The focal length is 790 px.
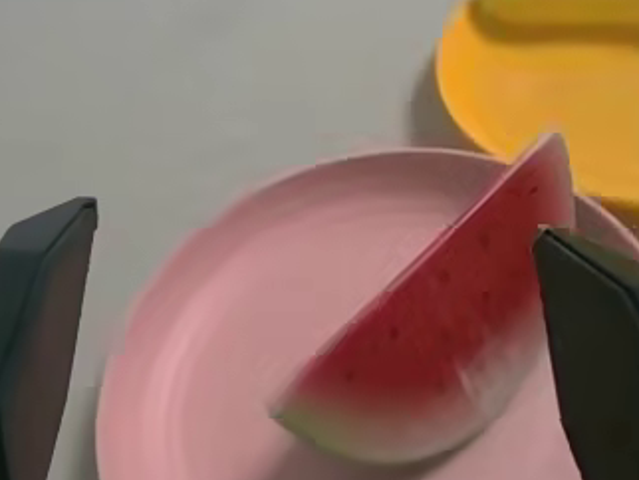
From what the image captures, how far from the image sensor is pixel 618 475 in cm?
10.3

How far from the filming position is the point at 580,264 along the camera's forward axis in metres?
0.115

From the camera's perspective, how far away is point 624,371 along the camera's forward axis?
10.2 centimetres

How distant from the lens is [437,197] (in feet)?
1.030

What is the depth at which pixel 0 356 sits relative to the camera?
0.277 feet
